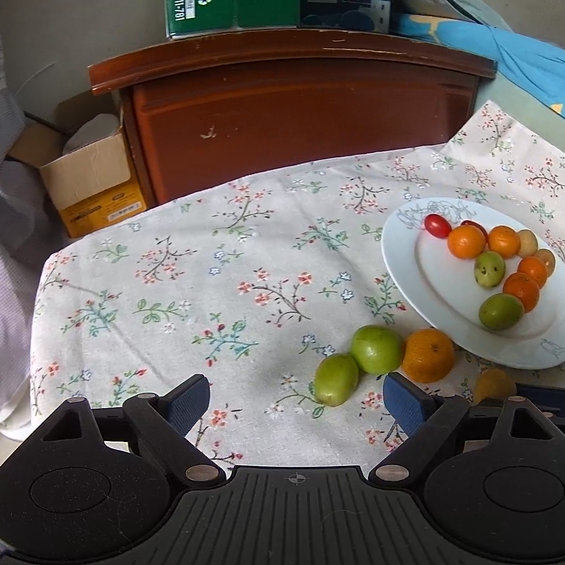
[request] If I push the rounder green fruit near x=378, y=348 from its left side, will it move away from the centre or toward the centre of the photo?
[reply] Away from the centre.
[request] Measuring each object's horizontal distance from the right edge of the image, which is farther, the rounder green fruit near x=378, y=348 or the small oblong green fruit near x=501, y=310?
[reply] The rounder green fruit.
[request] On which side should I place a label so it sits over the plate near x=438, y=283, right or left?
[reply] Right.
